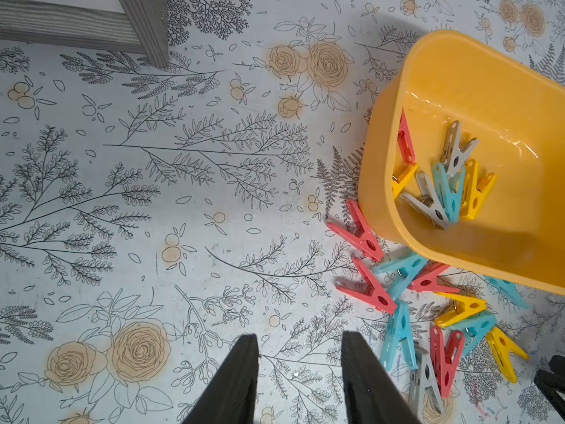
the pink clothespin seen at (426, 280) sideways distance from gripper ... right: 0.122m
sideways move to the teal clothespin seen at (398, 335) ... right: 0.090m
the red clothespin seen at (363, 241) distance from fingertips ... 0.134m
the yellow clothespin seen at (476, 189) left or right of hand ... right
depth to the teal clothespin seen at (398, 335) ... 0.218m
